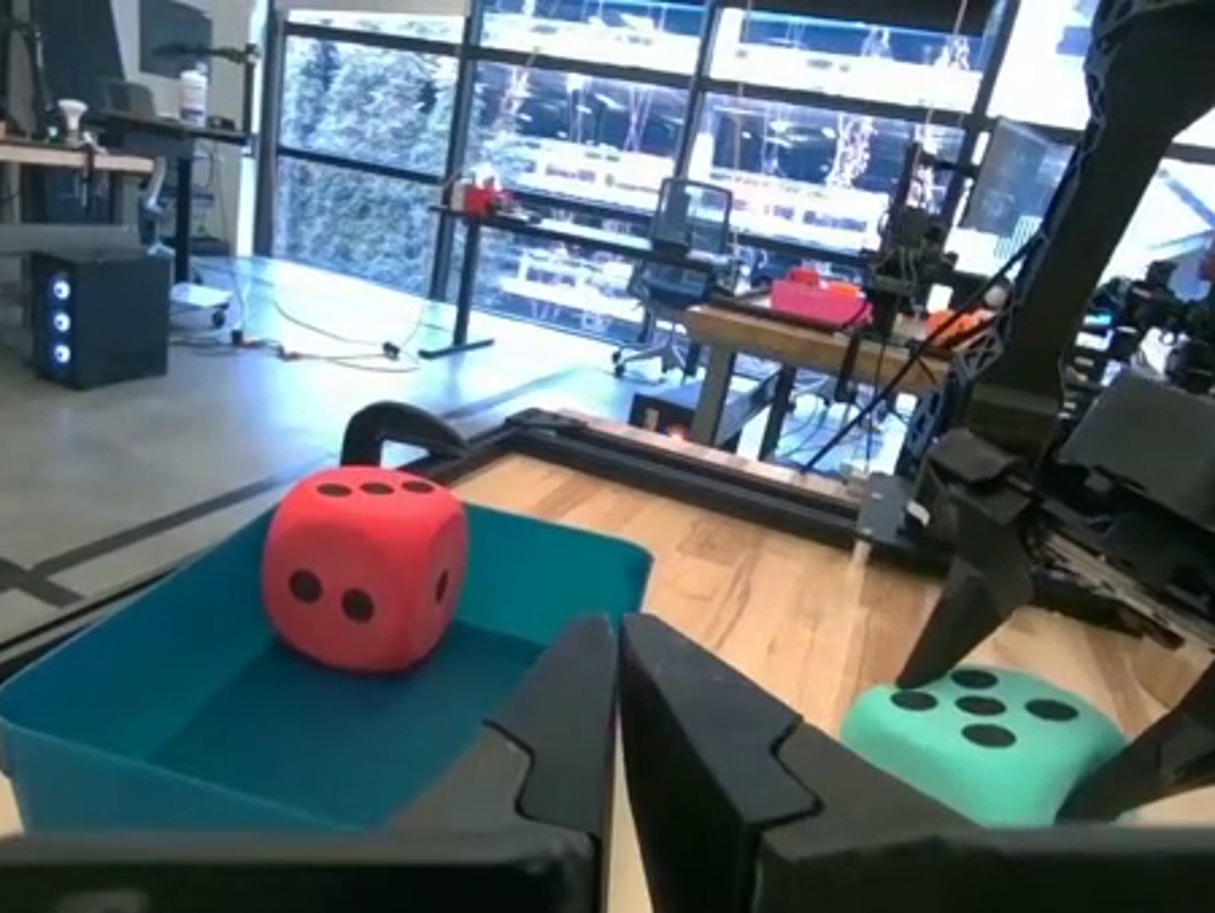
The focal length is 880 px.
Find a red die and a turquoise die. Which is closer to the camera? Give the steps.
Red die: at (365, 536), depth ≈ 39.6 cm
Turquoise die: at (984, 738), depth ≈ 29.7 cm
Comparison: 29.7 < 39.6
Closer to the camera: turquoise die
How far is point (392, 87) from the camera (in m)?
4.619
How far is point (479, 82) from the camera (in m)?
4.470
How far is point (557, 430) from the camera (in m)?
0.821
